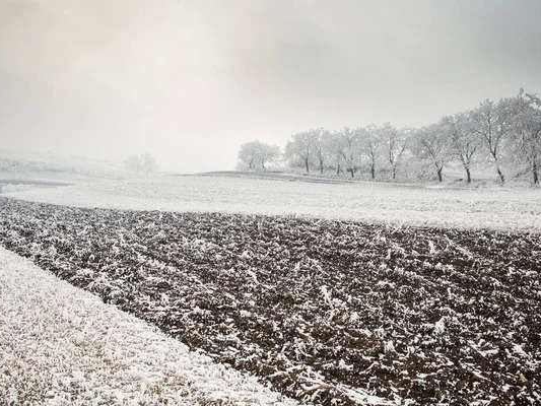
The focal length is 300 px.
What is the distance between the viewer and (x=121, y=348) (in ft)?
24.2

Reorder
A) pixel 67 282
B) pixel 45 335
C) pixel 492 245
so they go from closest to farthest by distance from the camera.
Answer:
pixel 45 335
pixel 67 282
pixel 492 245

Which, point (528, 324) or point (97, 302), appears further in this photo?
point (97, 302)

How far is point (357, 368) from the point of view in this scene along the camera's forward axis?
6774 millimetres

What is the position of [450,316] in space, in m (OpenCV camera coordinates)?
(5.34, 3.36, 8.76)

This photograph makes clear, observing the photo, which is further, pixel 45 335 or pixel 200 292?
pixel 200 292

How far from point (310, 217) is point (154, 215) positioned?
1242 cm

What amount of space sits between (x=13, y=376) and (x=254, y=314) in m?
5.61

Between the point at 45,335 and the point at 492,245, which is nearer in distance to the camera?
the point at 45,335

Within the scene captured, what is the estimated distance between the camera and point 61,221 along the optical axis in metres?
21.8

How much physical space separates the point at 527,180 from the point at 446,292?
4416 cm

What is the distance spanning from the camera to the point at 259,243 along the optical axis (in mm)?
16086

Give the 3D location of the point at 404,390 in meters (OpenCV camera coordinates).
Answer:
(2.75, 3.83, 6.06)

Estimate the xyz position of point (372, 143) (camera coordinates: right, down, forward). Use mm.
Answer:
(25013, -14548, 73102)

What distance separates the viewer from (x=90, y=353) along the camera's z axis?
281 inches

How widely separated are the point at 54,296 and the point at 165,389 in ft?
20.8

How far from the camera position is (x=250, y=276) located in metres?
12.1

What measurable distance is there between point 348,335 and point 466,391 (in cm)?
281

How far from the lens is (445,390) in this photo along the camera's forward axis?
6019mm

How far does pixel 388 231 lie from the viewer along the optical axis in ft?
53.7

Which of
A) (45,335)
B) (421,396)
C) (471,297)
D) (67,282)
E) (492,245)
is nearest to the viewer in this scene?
(421,396)

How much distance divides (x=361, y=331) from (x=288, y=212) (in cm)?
1461

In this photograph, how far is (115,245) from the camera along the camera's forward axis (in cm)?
1613
